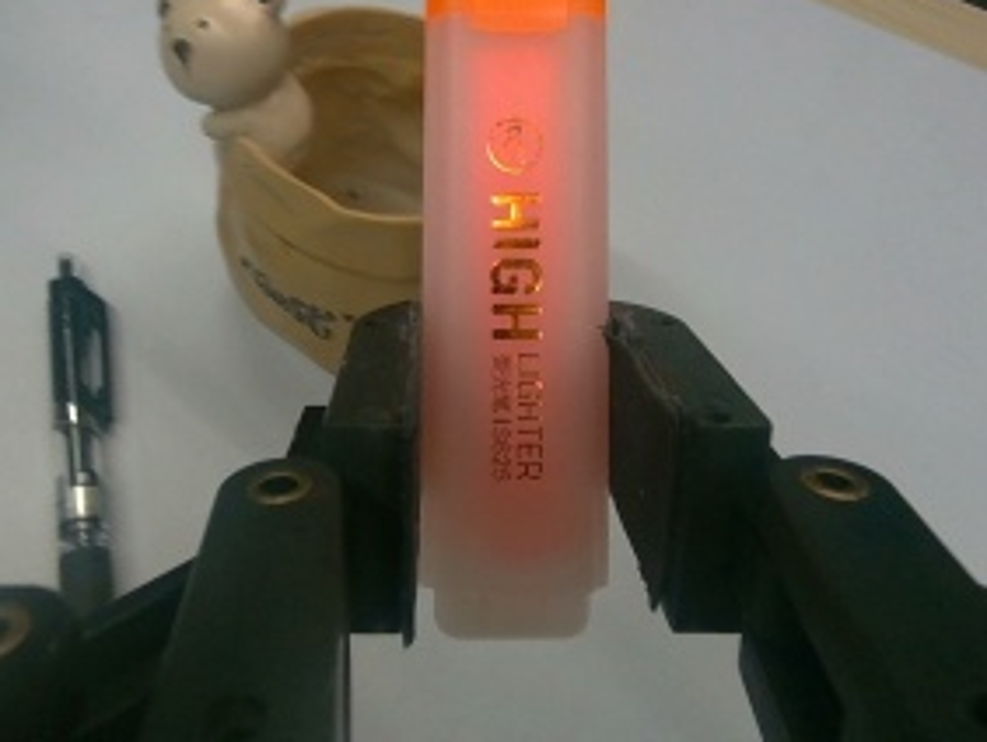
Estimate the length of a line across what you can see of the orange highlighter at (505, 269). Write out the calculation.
Physical size ≈ 2.1 cm
Edge pixels: (425, 269), (607, 269)
Size in pixels = 607 − 425 = 182 px
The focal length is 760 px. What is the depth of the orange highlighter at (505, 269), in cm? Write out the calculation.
Depth = focal length × physical size / size in pixels = 760 × 2.1 / 182 = 8.8 cm
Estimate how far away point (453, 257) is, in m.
0.08
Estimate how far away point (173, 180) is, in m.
0.26
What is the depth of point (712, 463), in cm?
7.2
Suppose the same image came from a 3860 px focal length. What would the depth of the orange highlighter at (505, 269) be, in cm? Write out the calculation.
Depth = focal length × physical size / size in pixels = 3860 × 2.1 / 182 = 44.5 cm
